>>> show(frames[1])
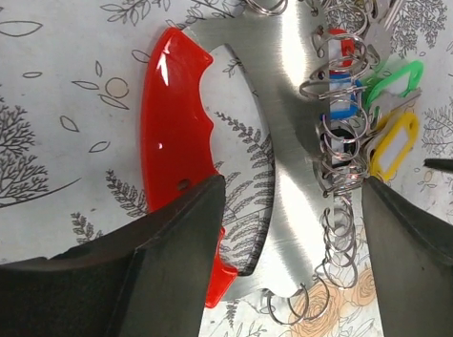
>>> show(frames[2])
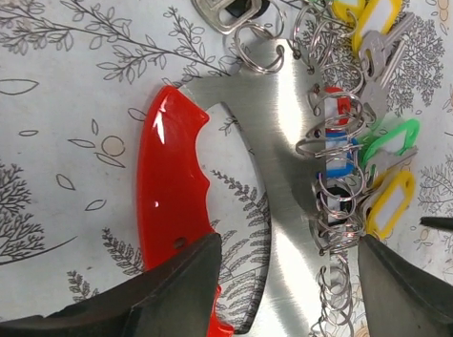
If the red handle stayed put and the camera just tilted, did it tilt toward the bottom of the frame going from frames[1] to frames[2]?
No
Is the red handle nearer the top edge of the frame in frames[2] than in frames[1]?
No
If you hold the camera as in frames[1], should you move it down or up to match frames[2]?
Up
